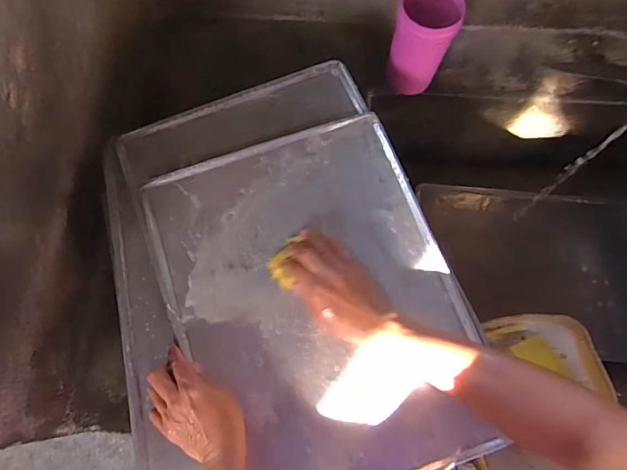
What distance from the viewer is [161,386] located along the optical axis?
0.438 meters

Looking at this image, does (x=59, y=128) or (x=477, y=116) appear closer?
(x=59, y=128)

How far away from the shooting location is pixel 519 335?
56.2cm

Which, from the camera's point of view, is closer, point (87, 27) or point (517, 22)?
point (87, 27)

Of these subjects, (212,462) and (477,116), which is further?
(477,116)

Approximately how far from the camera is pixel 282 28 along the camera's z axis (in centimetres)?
75.1

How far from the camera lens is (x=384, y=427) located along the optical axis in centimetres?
46.1

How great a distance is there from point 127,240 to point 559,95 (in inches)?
27.77

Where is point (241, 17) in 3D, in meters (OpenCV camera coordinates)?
(-0.124, -0.369, 0.750)

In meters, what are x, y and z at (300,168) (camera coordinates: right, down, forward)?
(-0.018, -0.084, 0.558)

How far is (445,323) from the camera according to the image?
0.500 metres

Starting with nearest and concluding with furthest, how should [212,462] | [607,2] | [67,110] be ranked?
[212,462]
[67,110]
[607,2]

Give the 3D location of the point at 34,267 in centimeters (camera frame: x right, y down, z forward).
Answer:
(-31.7, 3.8, 47.4)

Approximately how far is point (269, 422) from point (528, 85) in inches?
26.12

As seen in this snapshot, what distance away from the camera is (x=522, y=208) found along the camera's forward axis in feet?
2.784

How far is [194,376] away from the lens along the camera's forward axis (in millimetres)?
454

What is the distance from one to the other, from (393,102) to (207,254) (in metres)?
0.414

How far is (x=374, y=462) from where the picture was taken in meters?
0.452

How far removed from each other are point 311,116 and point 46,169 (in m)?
0.330

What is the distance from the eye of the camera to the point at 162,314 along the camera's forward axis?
1.658 feet

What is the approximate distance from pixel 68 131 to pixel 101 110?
9.2cm

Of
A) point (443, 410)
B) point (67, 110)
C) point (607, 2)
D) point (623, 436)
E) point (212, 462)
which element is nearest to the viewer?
point (623, 436)

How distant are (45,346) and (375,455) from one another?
15.93 inches
